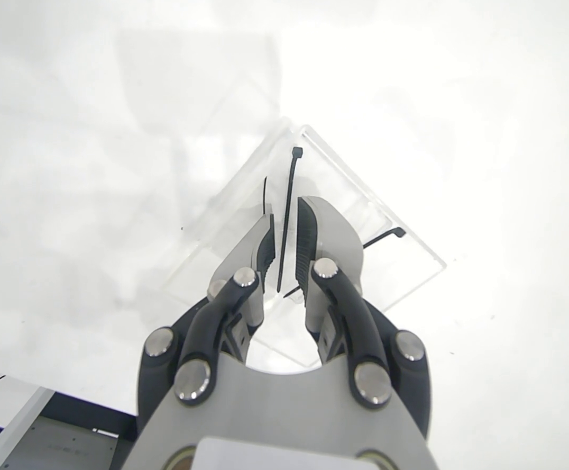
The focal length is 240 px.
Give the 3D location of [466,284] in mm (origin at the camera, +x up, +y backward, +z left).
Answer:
(-34, -174, -131)

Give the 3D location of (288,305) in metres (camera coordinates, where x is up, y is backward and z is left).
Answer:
(-0.049, -0.173, -0.003)

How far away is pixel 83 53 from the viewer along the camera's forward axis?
9.1 centimetres

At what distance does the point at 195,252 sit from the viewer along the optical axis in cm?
14.5

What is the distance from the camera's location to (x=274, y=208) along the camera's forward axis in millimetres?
133

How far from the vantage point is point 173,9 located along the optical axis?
86 millimetres

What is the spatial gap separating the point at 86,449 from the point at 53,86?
0.778 meters

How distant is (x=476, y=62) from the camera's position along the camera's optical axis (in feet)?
0.337

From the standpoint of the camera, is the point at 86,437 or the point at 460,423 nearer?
the point at 460,423

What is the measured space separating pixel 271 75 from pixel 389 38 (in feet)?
0.177

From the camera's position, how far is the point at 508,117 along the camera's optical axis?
0.116 m

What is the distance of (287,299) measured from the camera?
0.555 feet

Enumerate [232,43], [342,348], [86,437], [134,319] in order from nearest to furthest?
[342,348] < [232,43] < [134,319] < [86,437]

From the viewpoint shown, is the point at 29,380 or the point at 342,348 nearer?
the point at 342,348

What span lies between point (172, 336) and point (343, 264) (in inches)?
2.36

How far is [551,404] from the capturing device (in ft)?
0.911

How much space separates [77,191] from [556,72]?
0.807 ft
